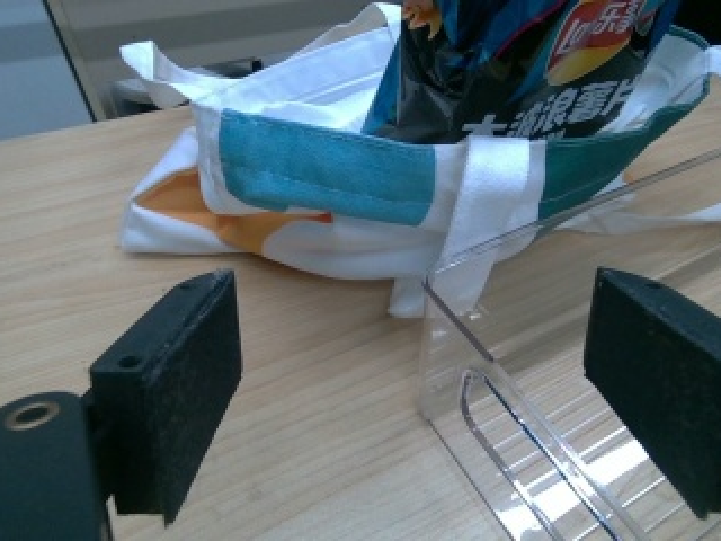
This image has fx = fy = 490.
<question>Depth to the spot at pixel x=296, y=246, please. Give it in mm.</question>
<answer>252</answer>
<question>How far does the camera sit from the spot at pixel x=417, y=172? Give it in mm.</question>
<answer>188</answer>
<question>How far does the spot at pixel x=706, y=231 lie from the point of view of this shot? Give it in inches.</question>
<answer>12.4</answer>
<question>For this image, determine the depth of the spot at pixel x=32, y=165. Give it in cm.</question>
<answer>39.7</answer>
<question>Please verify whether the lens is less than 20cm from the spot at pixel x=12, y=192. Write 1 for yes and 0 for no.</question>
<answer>0</answer>
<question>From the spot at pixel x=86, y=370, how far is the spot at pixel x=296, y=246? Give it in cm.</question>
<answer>12.1</answer>
